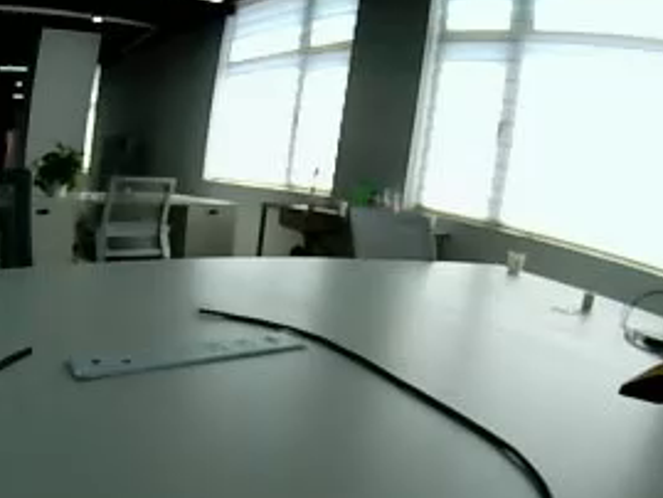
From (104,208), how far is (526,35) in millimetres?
2819

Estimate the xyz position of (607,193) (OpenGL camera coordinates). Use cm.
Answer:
(137.5, 34.9, -238.6)

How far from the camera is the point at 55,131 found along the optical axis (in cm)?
559.0

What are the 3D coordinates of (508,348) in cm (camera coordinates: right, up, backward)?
(28.9, -15.2, -80.6)

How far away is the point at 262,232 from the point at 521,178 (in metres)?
1.921

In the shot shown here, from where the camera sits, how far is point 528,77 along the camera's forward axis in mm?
2774

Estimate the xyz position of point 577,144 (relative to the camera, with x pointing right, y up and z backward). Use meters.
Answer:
(1.279, 0.614, -2.528)

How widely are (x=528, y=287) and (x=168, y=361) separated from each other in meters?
1.374

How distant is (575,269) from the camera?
8.026 feet

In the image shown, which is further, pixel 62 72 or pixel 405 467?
pixel 62 72

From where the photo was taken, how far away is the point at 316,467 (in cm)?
36.7

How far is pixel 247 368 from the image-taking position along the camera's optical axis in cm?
55.7

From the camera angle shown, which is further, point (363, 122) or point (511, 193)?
point (363, 122)

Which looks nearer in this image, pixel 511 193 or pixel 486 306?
pixel 486 306

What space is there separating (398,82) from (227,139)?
2.322m

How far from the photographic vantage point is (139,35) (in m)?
6.460

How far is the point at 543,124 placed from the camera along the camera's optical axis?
269.6 centimetres

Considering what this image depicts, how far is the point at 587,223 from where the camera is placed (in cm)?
246.5

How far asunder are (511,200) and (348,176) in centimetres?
135.8

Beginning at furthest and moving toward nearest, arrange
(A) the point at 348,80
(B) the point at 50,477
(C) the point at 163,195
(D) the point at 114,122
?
1. (D) the point at 114,122
2. (A) the point at 348,80
3. (C) the point at 163,195
4. (B) the point at 50,477

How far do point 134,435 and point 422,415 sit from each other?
0.276 meters

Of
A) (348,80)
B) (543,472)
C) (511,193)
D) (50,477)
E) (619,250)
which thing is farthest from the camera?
(348,80)

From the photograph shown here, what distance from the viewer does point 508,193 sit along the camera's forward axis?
112.55 inches
